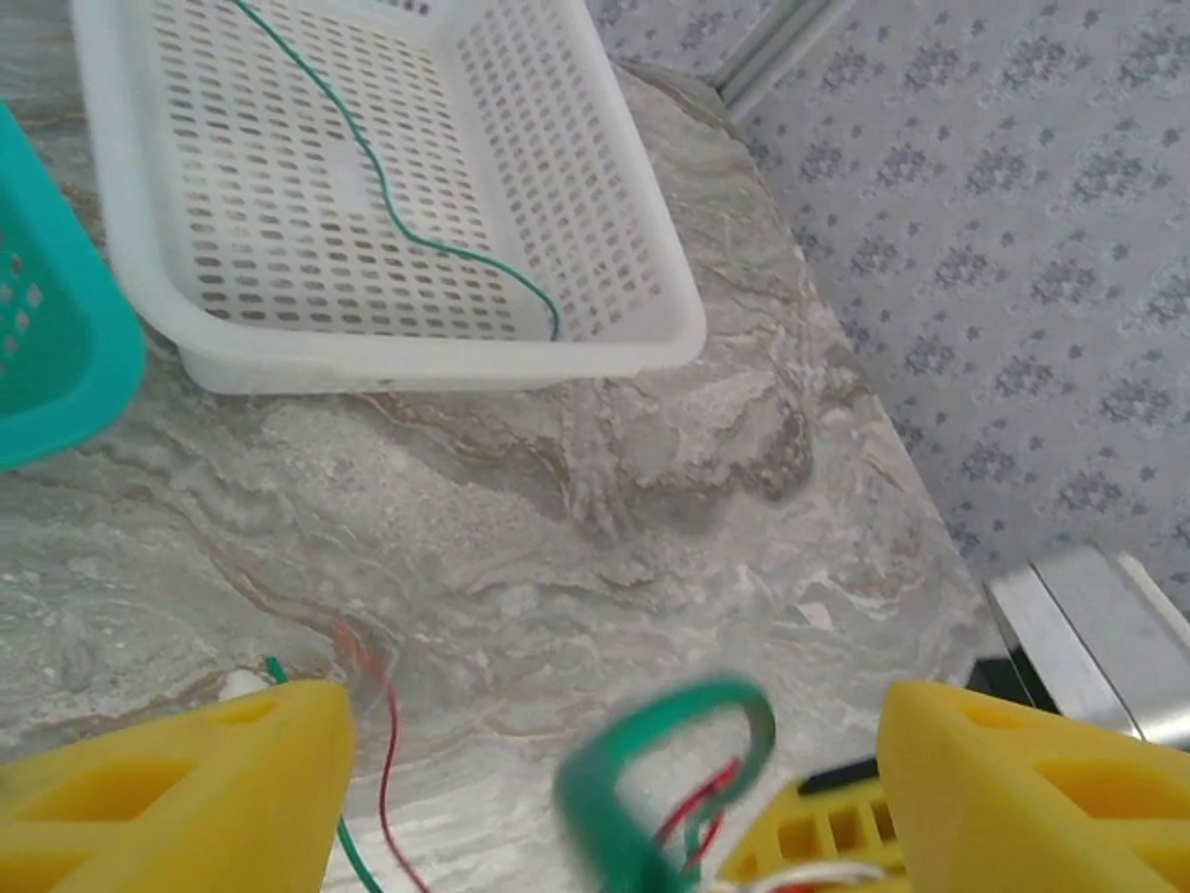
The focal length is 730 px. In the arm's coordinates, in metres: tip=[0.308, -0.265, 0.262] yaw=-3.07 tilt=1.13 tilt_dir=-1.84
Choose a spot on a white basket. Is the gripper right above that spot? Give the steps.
White basket: pixel (253, 242)
Going straight down, the gripper lands at: (229, 841)
Gap right in the image ≈ -0.062 m, after correcting for the viewing angle (in raw pixels, the point is right of the landing spot)
Gap up in the image ≈ 0.257 m
Image right, in the arm's axes = (cos(yaw), sin(yaw)) = (cos(-3.07), sin(-3.07)) = (-0.997, -0.072)
Image up, in the arm's axes = (-sin(yaw), cos(yaw)) = (0.072, -0.997)
Move = gap right × image right + gap up × image up = -0.062 × (-0.997, -0.072) + 0.257 × (0.072, -0.997) = (0.080, -0.252) m
Target = tip + move = (0.308, -0.265) + (0.080, -0.252) = (0.388, -0.517) m
Distance to move = √(0.080² + (-0.252)²) = 0.264 m
Lined up (within 0.02 m)? 0.264 ≥ 0.02, so no
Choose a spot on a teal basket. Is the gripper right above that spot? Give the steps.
Teal basket: pixel (71, 343)
Going straight down, the gripper lands at: (229, 841)
Gap right in the image ≈ -0.095 m
Gap up in the image ≈ 0.118 m
Image right, in the arm's axes = (cos(yaw), sin(yaw)) = (cos(-3.07), sin(-3.07)) = (-0.997, -0.072)
Image up, in the arm's axes = (-sin(yaw), cos(yaw)) = (0.072, -0.997)
Move = gap right × image right + gap up × image up = -0.095 × (-0.997, -0.072) + 0.118 × (0.072, -0.997) = (0.103, -0.111) m
Target = tip + move = (0.308, -0.265) + (0.103, -0.111) = (0.411, -0.376) m
Distance to move = √(0.103² + (-0.111)²) = 0.151 m
Lined up (within 0.02 m)? 0.151 ≥ 0.02, so no
